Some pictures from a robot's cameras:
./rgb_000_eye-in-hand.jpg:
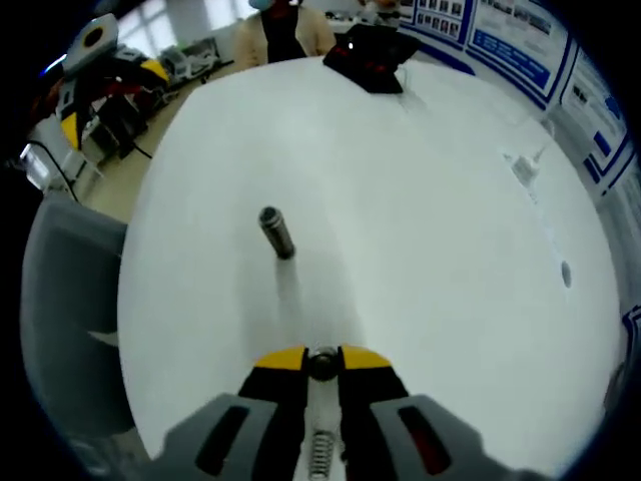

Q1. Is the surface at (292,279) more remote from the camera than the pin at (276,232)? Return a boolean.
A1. True

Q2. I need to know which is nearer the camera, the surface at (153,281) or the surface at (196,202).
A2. surface at (153,281)

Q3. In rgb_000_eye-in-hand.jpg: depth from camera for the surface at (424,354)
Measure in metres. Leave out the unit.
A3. 0.134

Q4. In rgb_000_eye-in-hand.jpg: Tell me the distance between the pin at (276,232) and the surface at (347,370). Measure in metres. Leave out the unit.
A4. 0.089

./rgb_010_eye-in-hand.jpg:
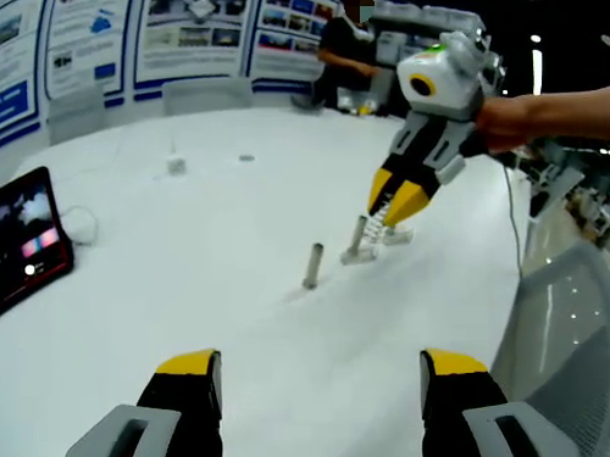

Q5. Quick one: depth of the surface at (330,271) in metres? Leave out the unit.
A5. 0.317

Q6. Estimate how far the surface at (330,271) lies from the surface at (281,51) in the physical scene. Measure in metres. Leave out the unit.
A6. 2.512

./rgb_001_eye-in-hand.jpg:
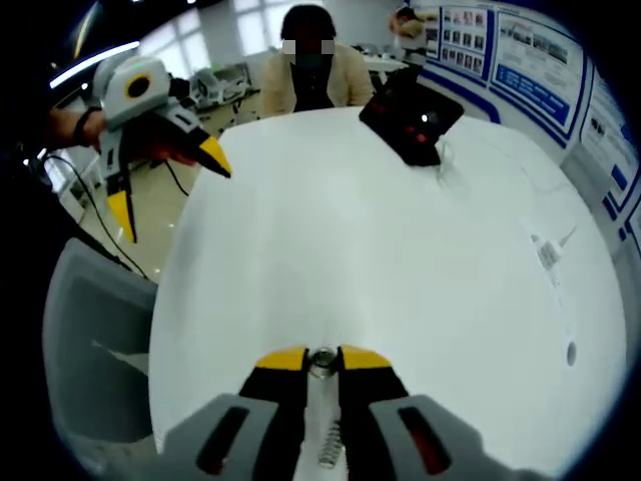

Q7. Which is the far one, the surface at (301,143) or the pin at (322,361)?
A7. surface at (301,143)

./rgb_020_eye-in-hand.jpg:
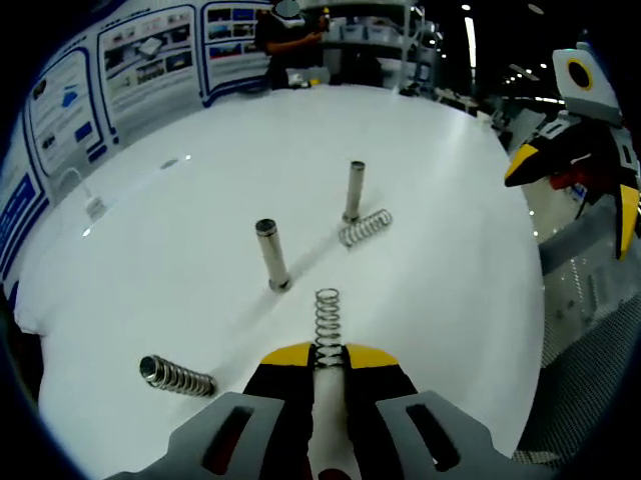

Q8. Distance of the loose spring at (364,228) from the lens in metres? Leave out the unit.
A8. 0.190

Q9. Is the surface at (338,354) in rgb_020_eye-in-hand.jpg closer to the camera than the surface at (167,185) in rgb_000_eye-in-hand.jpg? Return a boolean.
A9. True

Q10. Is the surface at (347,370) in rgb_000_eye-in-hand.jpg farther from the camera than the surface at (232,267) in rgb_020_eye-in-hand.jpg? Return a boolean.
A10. False

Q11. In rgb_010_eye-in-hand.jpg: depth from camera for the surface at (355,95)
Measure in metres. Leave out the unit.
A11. 1.525

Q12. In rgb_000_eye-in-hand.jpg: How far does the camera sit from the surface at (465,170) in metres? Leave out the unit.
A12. 0.208

